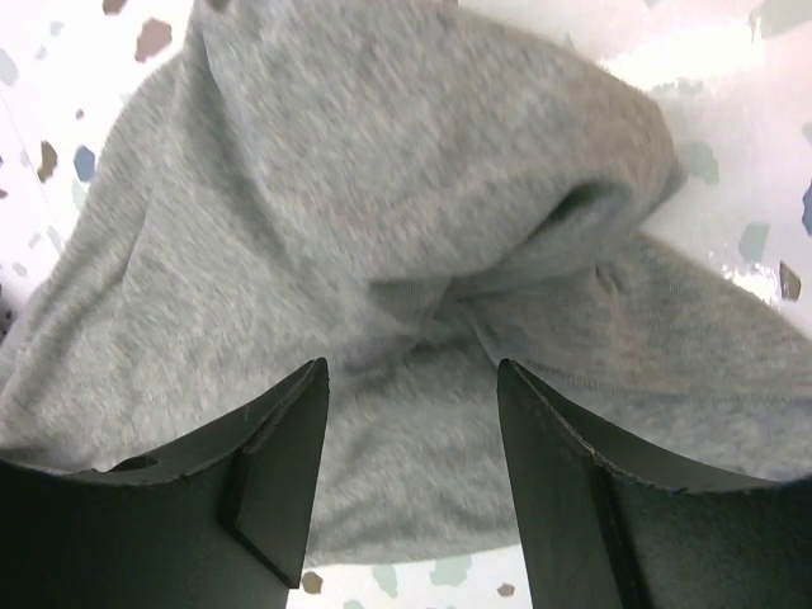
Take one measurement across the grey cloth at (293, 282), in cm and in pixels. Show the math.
Actual size ≈ 26.0 cm
Edge pixels: (46, 282), (723, 282)
Apparent size = 723 - 46 = 677 px
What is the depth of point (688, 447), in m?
0.17
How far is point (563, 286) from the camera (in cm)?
16.0
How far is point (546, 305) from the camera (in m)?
0.16
